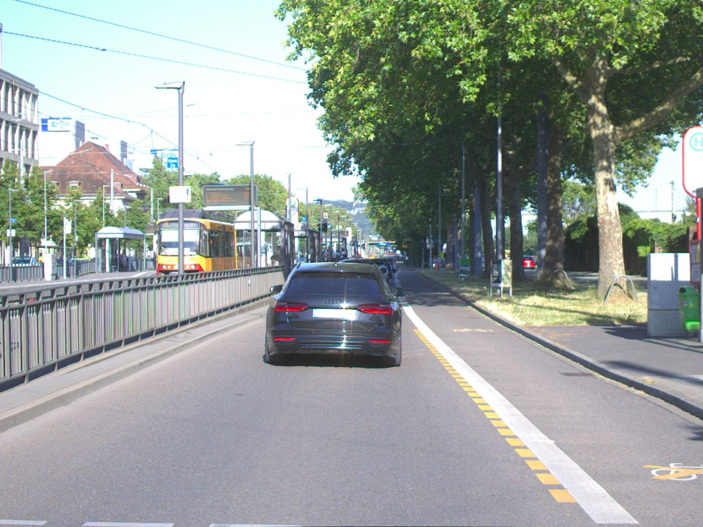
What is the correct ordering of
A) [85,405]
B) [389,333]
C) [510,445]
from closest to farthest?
[510,445] < [85,405] < [389,333]

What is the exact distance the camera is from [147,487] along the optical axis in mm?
9708

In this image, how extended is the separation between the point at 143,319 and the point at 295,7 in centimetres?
2002

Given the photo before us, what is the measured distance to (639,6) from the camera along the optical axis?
31294 millimetres

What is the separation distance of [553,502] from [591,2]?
74.9 feet

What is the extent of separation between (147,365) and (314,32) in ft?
89.1

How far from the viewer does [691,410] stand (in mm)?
15376

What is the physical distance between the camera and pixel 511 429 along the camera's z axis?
1333 cm

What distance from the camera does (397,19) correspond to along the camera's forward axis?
34694mm

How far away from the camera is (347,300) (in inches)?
764

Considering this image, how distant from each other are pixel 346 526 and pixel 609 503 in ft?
6.22

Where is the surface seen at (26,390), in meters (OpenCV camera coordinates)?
(-3.23, 1.25, 15.02)

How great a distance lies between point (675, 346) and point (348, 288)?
647 centimetres

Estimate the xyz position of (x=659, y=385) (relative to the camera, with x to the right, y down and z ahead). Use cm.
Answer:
(358, 141, 1745)

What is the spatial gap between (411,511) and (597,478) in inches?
78.2

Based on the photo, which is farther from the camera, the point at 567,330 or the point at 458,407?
the point at 567,330

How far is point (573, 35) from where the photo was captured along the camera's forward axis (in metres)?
38.5

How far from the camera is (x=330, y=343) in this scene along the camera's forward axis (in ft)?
63.7

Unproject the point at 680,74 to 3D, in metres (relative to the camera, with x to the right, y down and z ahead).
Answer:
(9.52, -5.43, 43.41)

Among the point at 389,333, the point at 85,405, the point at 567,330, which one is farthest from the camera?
the point at 567,330

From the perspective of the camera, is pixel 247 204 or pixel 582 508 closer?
pixel 582 508

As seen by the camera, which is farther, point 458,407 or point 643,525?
point 458,407

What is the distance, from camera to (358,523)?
8546 mm
